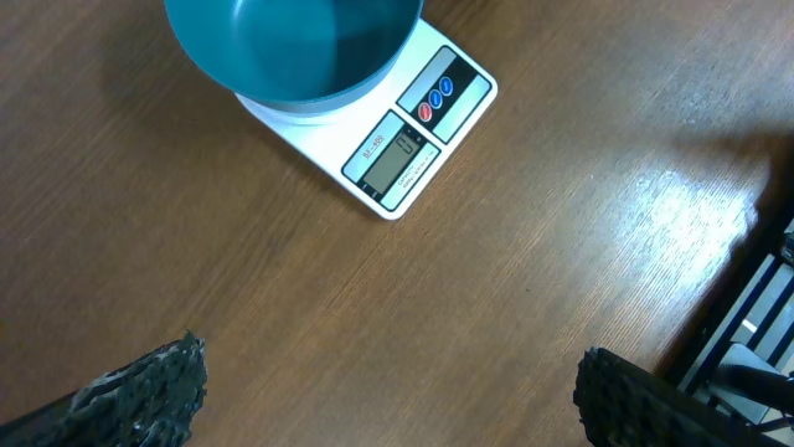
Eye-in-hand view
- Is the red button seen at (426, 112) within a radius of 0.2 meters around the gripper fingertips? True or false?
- False.
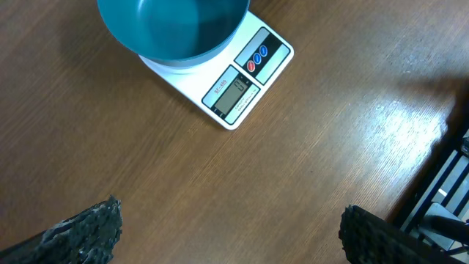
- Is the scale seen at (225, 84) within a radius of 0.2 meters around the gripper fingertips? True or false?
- False.
